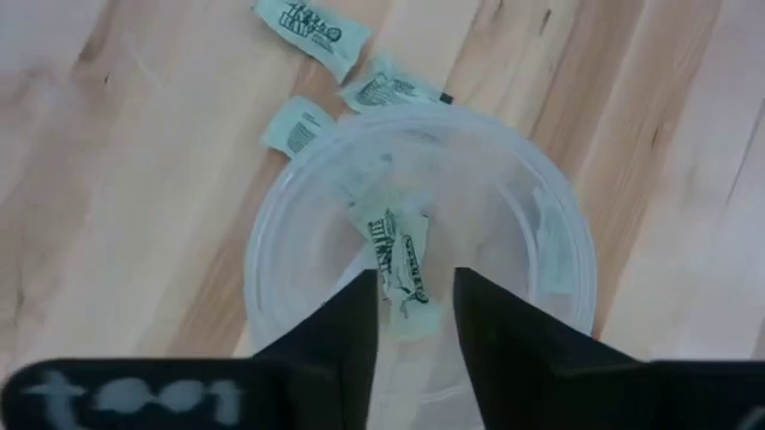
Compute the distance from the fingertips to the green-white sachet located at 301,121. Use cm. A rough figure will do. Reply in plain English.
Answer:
About 12 cm.
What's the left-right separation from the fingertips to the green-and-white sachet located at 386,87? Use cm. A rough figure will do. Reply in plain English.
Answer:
Roughly 1 cm to the left.
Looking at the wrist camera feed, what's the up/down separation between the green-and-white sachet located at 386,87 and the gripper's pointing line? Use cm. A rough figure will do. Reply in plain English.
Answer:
I'd say 5 cm up.
